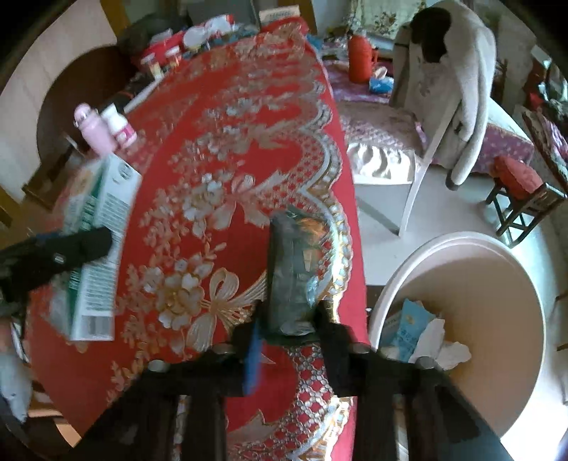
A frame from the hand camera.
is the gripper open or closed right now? it looks closed, with its fingers pinching a small dark packet.
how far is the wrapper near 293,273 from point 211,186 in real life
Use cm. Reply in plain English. The actual distance between point 211,186 and the wrapper near 293,273 is close to 15.2 centimeters.
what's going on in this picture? a gripper holds a small dark packet over a table with a red floral tablecloth, with a round bin on the floor to the right and another gripper holding a carton on the left.
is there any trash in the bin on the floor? yes, a few crumpled pieces
